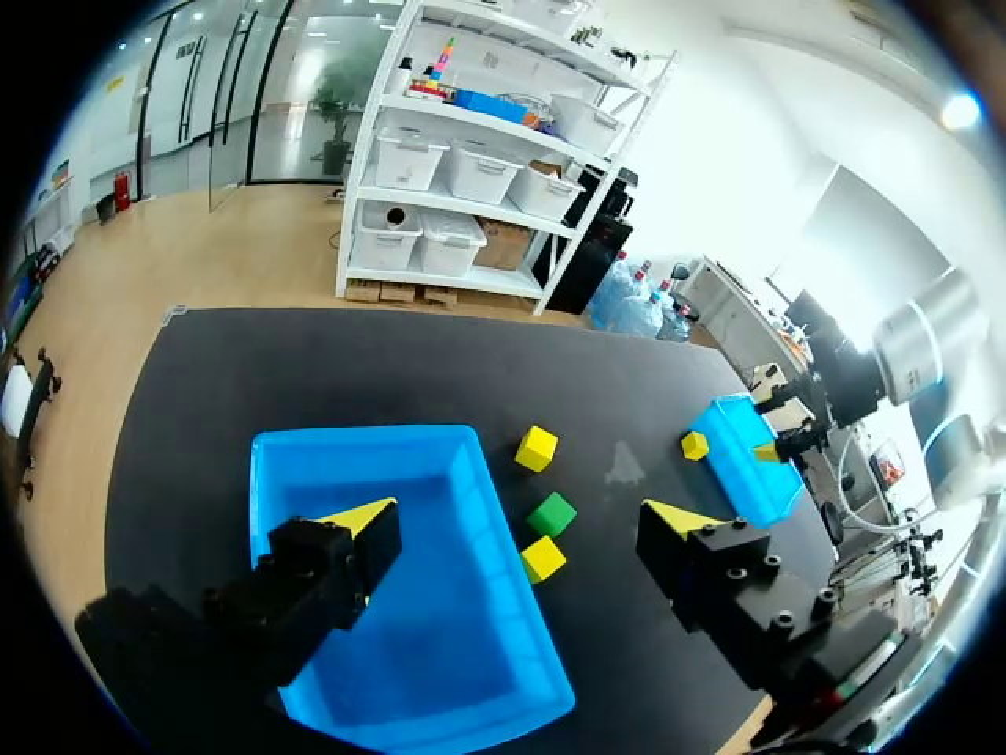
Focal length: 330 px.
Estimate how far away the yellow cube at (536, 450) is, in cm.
33.0
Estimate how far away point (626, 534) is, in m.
0.322
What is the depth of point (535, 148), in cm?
148.5
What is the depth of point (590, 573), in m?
0.277
